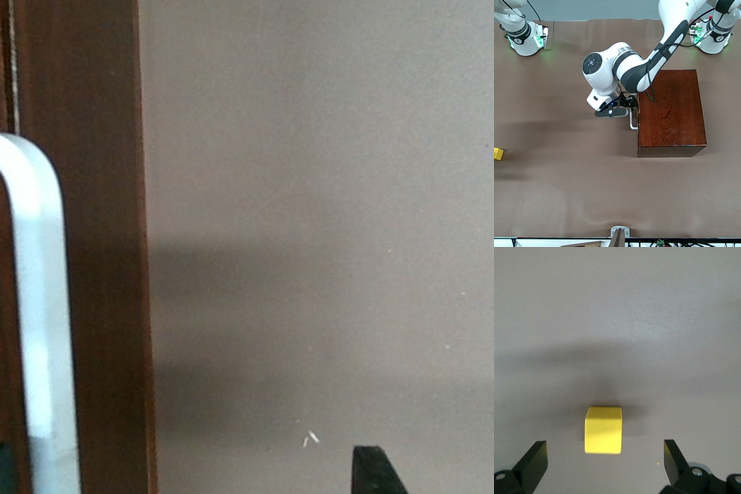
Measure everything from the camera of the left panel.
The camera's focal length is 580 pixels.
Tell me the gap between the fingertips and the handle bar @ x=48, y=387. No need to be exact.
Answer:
about 47 mm
